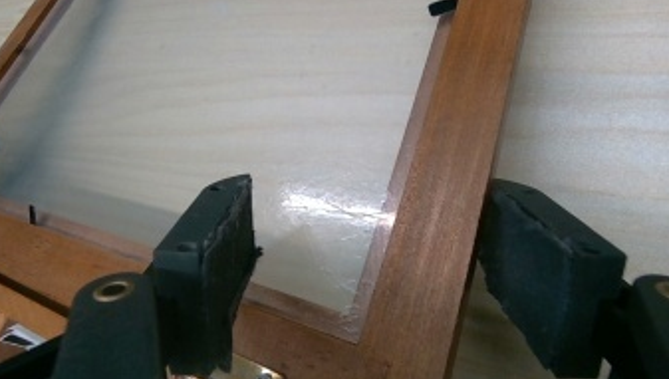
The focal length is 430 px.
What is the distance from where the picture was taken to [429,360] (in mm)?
73

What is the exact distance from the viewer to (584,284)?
0.217 ft

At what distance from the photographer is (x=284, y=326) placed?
82 mm

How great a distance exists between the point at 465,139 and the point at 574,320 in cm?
3.8

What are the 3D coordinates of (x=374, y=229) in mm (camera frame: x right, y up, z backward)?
(13, -13, -142)

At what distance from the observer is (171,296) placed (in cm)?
6.8

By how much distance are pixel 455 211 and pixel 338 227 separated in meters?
0.07

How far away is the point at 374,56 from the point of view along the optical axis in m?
0.16

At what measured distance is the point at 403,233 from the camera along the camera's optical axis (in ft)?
0.28

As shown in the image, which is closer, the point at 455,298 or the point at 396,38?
the point at 455,298

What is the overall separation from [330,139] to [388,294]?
3.53 inches

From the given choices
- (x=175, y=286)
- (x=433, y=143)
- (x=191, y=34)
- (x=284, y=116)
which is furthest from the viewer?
(x=191, y=34)

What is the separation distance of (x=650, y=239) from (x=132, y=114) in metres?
0.22

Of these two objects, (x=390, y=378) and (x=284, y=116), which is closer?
(x=390, y=378)

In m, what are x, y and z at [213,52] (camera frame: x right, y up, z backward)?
(-0.057, 0.065, -0.203)

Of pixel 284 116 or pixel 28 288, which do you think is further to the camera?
pixel 284 116

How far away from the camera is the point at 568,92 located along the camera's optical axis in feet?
0.43

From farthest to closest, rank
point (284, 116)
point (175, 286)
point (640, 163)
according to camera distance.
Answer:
1. point (284, 116)
2. point (640, 163)
3. point (175, 286)

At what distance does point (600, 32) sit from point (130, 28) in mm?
228

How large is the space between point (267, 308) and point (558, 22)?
4.98 inches

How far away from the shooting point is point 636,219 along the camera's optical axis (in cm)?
11.4

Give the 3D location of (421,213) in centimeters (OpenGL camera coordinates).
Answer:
(1.7, -0.5, -8.5)

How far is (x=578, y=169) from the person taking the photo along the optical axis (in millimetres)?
123
